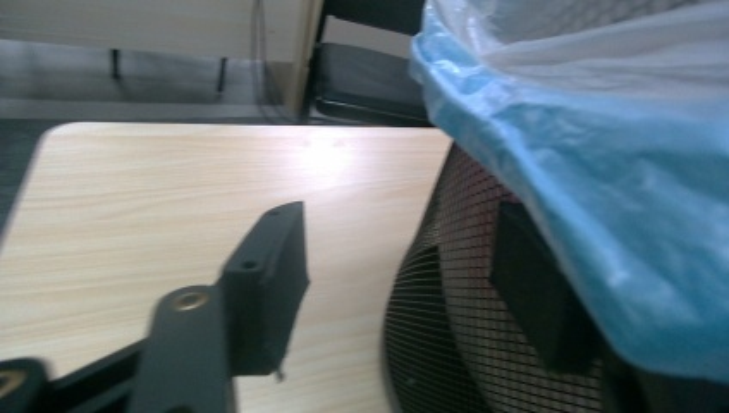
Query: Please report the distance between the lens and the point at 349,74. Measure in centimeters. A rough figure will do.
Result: Close to 106 centimeters.
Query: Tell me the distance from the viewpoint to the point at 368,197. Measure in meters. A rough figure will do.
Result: 0.33 meters.
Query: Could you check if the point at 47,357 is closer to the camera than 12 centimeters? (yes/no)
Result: no
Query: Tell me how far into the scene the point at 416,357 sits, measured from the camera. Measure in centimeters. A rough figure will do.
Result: Roughly 19 centimeters.
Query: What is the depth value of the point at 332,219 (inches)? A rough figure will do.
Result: It's roughly 12 inches from the lens.
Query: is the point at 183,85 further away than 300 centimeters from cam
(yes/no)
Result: no
